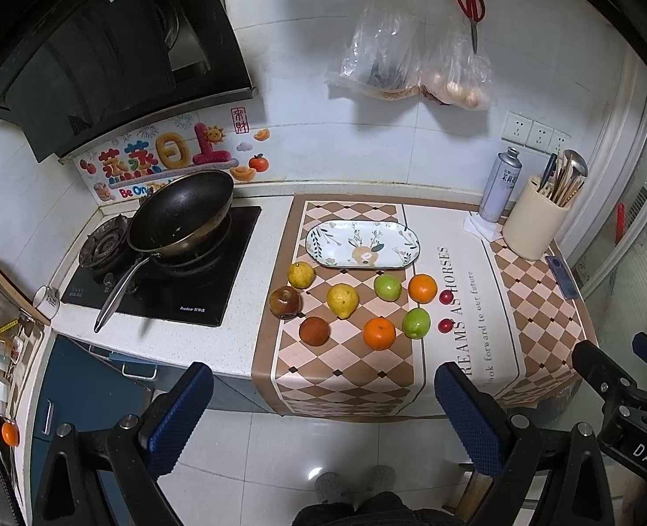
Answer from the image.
Question: how much behind point (512, 395) is point (236, 448)
Measure in centimetres.
Answer: About 48.3 cm further away.

Question: As seen in the photo, which lies farther from the camera: point (493, 346) or point (130, 229)?
Answer: That would be point (130, 229).

Question: i need the depth for point (329, 450)
Measure in centimetres.
Answer: About 98.8 cm from the camera.

Question: What is the true 3D distance from point (342, 417) to point (512, 395) (centimetres)?
Answer: I'd say 47.7 cm.

Question: camera to point (342, 417) longer than camera to point (161, 253)? Answer yes or no.
Answer: yes

Question: Any idea how far point (329, 450) is from point (493, 346) (centimetres)?
Answer: 89.3 cm

Question: how far point (236, 448) from point (161, 253)
Measure in centimetres.
Answer: Roughly 100.6 cm in a straight line.

